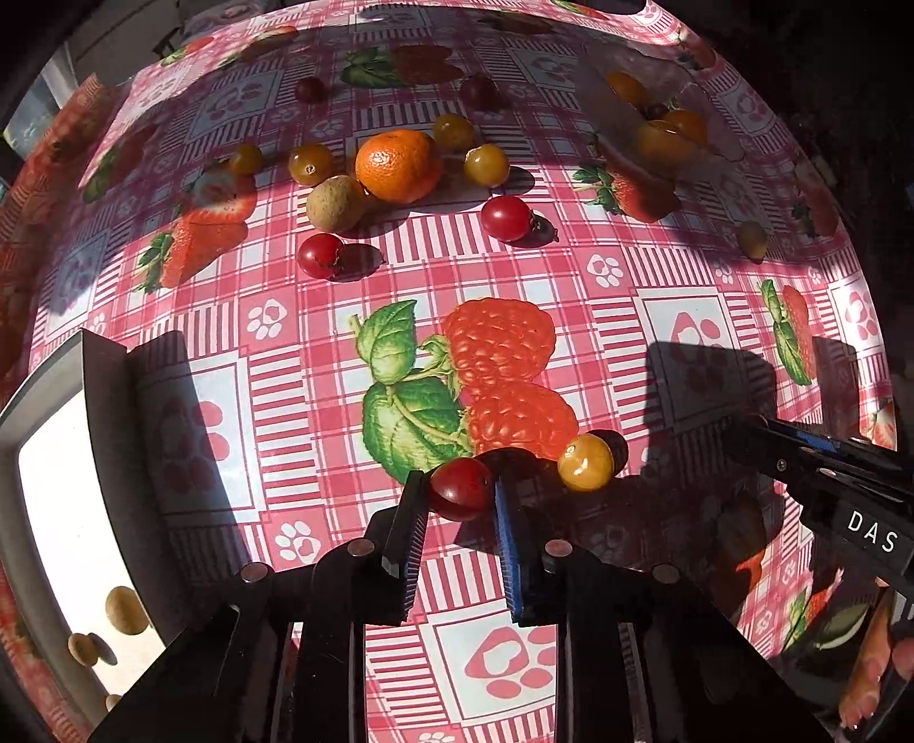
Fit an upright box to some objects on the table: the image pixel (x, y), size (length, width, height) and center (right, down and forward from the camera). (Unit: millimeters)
yellow cherry tomato: [586, 463], [20, 19, 20], [47, 35, 127] mm
orange tangerine: [401, 166], [36, 30, 33], [-26, -87, 139] mm
yellow cherry tomato: [486, 165], [20, 19, 20], [14, -97, 152] mm

